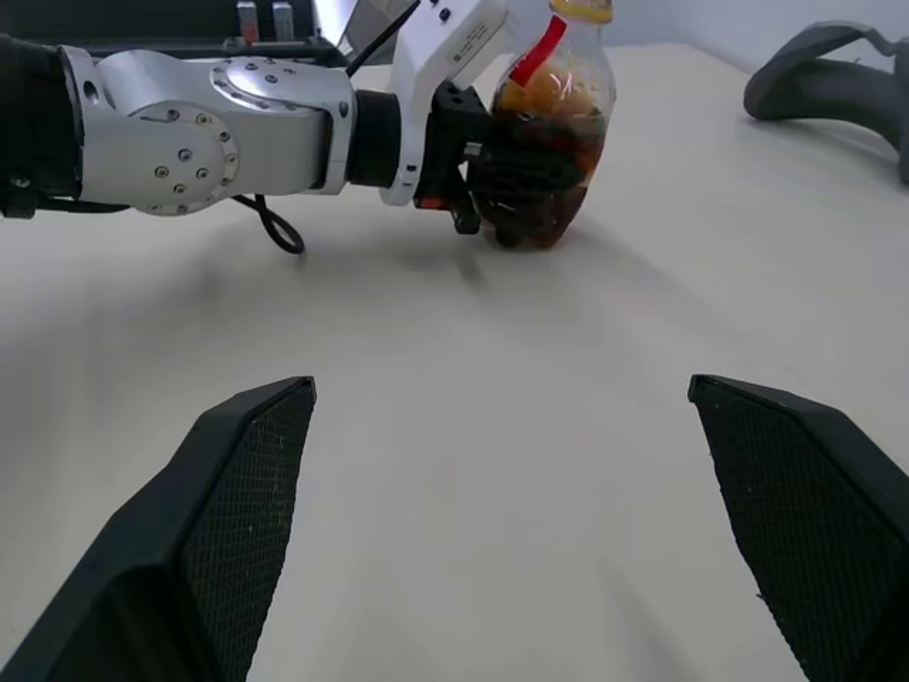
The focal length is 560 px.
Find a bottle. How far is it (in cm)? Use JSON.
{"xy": [554, 100], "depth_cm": 29.7}
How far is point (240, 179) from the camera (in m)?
0.272
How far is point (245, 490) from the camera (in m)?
0.071
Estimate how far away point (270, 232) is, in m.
0.336
